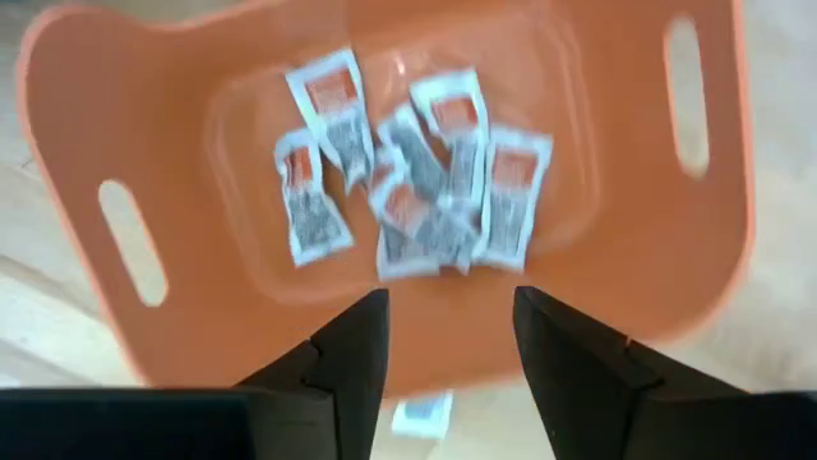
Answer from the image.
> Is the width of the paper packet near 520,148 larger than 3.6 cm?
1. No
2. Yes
1.
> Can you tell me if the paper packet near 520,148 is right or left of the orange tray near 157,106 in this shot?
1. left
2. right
2.
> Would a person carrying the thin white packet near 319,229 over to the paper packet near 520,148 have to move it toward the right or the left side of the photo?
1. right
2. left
1.
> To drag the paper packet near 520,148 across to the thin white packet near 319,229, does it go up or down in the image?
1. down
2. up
1.
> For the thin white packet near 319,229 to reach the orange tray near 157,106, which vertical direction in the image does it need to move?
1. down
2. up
2.
